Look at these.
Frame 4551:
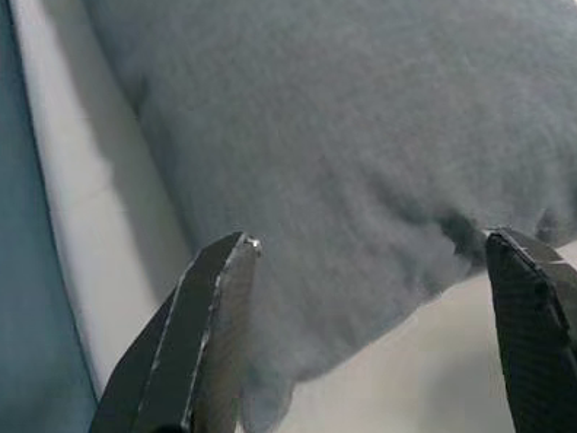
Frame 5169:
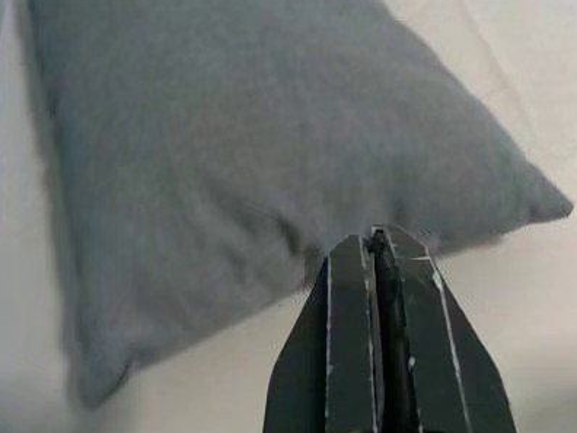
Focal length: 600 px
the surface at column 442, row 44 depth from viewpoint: 0.43 meters
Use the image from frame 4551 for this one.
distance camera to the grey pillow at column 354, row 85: 0.24 meters
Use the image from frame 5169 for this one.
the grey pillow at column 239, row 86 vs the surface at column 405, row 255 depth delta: 0.21 meters
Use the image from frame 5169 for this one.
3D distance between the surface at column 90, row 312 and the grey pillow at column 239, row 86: 0.13 meters
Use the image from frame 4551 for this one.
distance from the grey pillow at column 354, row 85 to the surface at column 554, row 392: 0.18 meters
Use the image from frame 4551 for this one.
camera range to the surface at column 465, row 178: 0.24 meters
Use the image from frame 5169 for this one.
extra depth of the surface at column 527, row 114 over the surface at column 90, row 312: 0.10 meters
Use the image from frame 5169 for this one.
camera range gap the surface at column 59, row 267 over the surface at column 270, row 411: 0.31 meters
